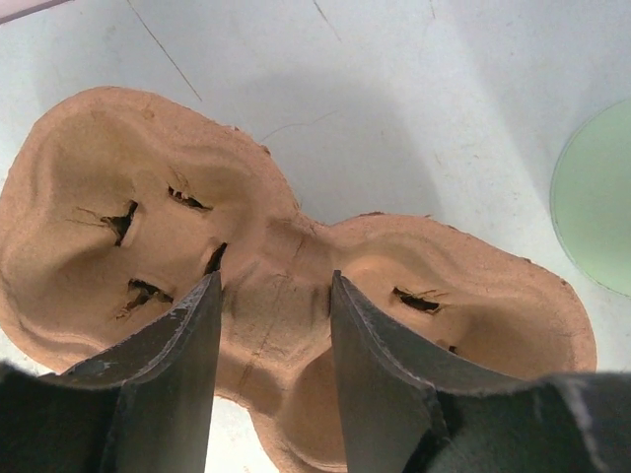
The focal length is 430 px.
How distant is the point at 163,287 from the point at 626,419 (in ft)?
0.58

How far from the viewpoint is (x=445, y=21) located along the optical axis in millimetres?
226

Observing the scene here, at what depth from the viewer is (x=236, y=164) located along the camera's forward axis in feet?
0.50

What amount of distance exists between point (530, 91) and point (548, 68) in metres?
0.01

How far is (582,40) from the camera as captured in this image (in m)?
0.23

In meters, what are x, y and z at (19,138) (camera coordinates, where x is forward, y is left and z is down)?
(0.215, 0.160, -0.053)

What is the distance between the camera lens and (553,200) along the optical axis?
0.754 feet

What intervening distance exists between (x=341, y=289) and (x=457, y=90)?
0.15m

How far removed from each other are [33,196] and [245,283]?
0.08 meters

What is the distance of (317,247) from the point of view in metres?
0.15

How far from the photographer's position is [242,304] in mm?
152

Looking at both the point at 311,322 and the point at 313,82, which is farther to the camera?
the point at 313,82

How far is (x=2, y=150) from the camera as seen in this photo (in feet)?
0.70

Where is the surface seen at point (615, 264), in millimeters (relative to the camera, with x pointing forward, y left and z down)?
(201, -134, 13)

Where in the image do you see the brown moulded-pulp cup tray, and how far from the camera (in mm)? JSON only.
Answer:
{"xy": [156, 197], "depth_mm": 183}

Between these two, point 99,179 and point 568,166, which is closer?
point 99,179

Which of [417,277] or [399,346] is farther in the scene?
[417,277]

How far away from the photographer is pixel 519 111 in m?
0.23
